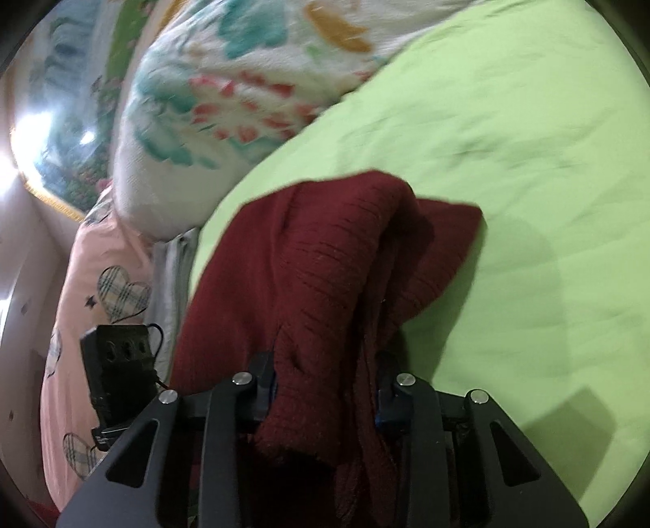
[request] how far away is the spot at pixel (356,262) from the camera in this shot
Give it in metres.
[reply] 0.111 metres.
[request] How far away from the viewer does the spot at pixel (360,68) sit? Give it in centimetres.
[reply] 28.7 centimetres.
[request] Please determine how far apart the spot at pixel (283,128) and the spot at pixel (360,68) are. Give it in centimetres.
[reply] 17.9 centimetres.
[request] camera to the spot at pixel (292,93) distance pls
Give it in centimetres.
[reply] 33.7 centimetres.
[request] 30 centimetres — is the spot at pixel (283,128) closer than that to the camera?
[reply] No.
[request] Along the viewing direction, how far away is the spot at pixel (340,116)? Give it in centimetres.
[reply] 31.3 centimetres.
